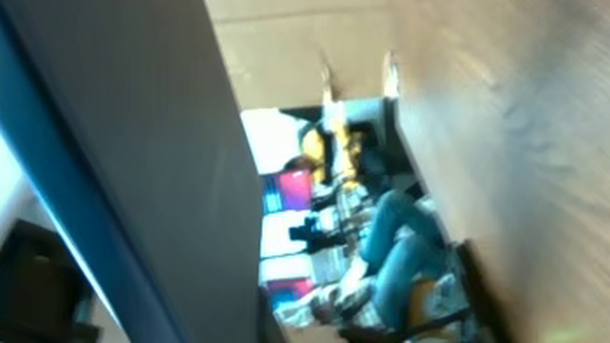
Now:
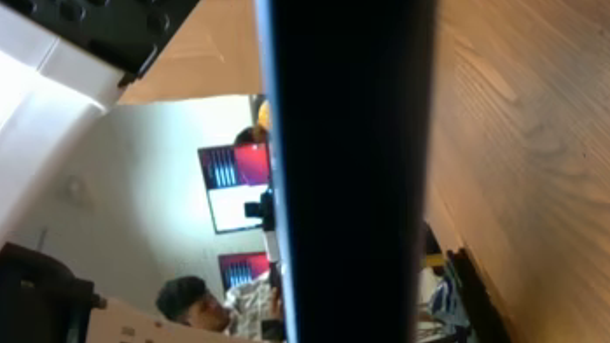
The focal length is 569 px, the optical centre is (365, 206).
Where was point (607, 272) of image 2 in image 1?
[571, 232]
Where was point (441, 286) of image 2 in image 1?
[448, 276]
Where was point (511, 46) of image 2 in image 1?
[489, 35]
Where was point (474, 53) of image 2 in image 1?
[462, 48]
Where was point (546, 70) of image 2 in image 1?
[514, 51]
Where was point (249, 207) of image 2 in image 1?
[293, 231]
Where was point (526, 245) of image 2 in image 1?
[512, 223]
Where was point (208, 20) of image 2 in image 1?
[234, 40]
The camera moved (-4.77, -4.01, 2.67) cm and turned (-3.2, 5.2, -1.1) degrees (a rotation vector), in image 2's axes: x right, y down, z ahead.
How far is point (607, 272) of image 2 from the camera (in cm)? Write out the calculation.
Same point in image 1: (571, 232)
Lens distortion: small
Corrected for the turn = (571, 232) rotated by (3.2, -5.2, 1.1) degrees = (514, 203)
Disparity in x = 514 - 607 = -93 px
Pixels from centre = 514 - 365 = 149 px
Depth = (focal length * move right - pixels from centre * move ahead) / disparity = (569 * (-4.77) - 149 * 2.67) / (-93) = (-2714.13 - 397.83) / (-93) = -3111.96 / (-93) = 33.5 cm
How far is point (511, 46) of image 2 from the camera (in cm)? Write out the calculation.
Same point in image 1: (489, 35)
Lens distortion: small
Corrected for the turn = (489, 35) rotated by (3.2, -5.2, 1.1) degrees = (441, 5)
Disparity in x = 441 - 511 = -70 px
Pixels from centre = 441 - 365 = 76 px
Depth = (focal length * move right - pixels from centre * move ahead) / disparity = (569 * (-4.77) - 76 * 2.67) / (-70) = (-2714.13 - 202.92) / (-70) = -2917.05 / (-70) = 41.7 cm
